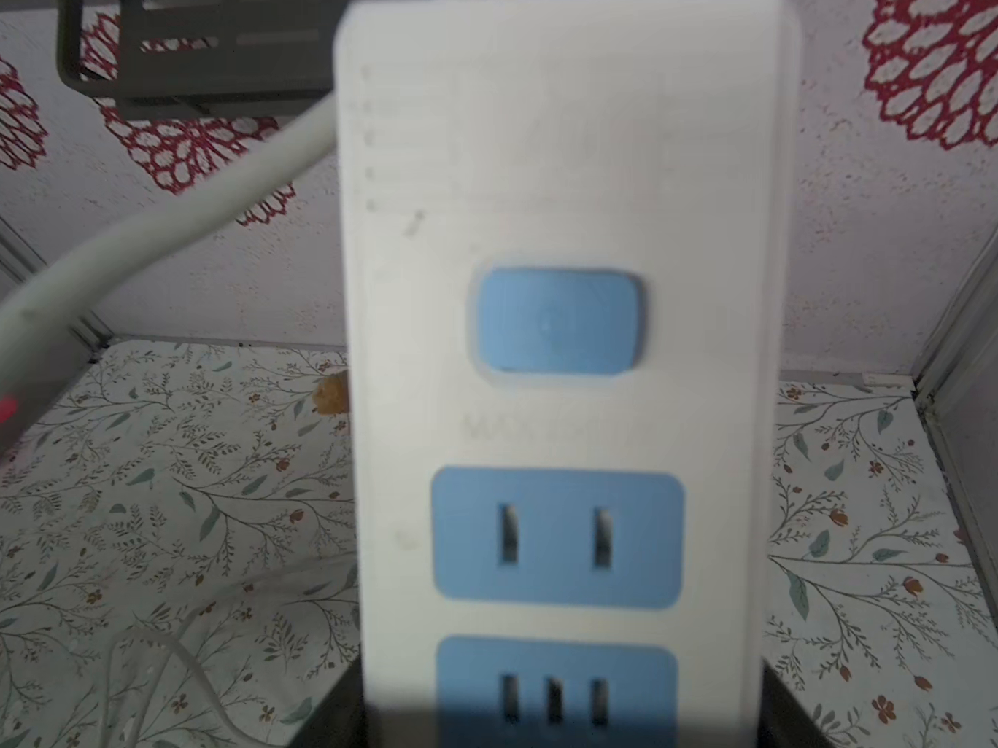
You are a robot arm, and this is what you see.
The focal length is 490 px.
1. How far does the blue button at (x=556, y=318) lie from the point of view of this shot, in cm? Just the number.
5.8
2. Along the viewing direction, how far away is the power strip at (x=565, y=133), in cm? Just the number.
5.6
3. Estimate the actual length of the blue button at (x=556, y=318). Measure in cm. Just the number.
1.9
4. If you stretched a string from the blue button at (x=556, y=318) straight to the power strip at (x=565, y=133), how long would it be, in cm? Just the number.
2.0
